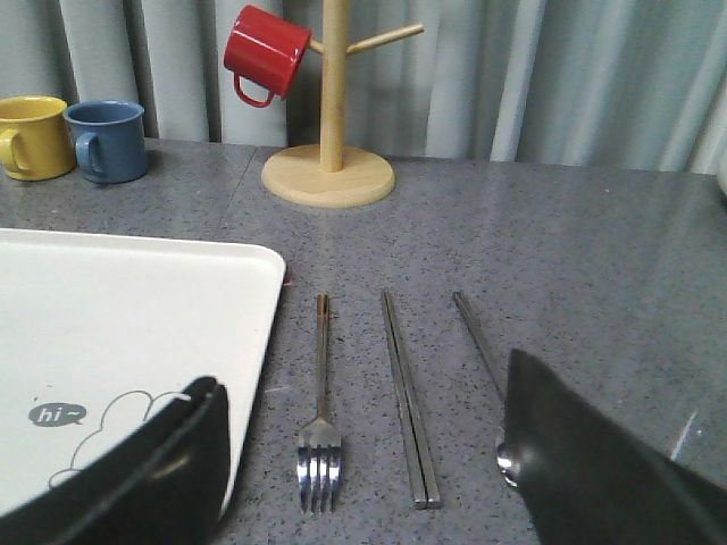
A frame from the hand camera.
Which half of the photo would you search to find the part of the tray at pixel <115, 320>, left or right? left
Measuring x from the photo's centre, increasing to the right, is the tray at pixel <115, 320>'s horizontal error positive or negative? negative
